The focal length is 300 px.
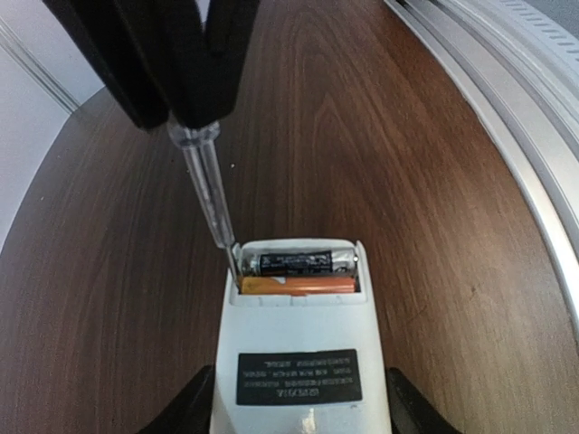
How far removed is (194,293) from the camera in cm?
15.6

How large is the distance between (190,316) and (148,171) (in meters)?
0.150

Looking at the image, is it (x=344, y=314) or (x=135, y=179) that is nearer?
(x=344, y=314)

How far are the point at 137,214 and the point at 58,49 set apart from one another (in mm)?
660

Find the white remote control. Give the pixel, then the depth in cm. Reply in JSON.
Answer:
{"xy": [298, 363], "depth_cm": 8.6}

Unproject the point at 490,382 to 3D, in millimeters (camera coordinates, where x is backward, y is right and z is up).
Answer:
(-85, 71, -57)

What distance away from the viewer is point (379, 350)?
0.292ft

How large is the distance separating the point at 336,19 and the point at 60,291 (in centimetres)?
37.8

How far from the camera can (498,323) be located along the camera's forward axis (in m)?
0.095

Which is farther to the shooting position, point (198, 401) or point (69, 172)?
point (69, 172)

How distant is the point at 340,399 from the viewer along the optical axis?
0.253 feet

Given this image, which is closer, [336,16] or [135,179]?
[135,179]

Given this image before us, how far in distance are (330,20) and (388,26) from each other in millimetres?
73

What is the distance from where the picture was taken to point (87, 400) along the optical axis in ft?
0.483

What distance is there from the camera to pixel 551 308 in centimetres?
8.7

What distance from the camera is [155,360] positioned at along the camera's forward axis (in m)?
0.144

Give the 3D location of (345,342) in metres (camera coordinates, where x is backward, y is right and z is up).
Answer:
(-0.090, 0.015, -0.037)

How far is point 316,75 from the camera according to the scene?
216 mm
